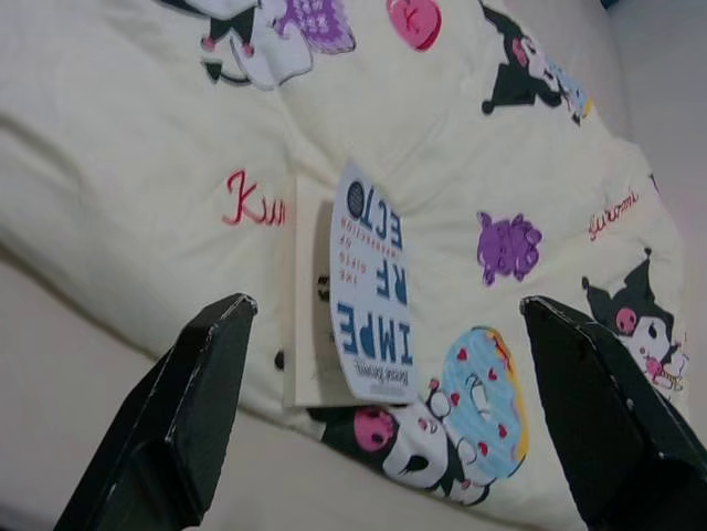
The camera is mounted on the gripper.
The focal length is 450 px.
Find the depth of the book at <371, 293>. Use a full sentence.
Looking through the camera, the book at <371, 293> is about 40.8 cm away.

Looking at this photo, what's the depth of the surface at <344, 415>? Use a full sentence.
Along the camera's viewing axis, the surface at <344, 415> is 39.3 cm out.

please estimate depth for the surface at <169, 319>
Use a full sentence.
The depth of the surface at <169, 319> is 31.8 cm.

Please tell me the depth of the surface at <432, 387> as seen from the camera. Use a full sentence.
The range from the camera to the surface at <432, 387> is 44.9 cm.

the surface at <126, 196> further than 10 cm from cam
Yes.

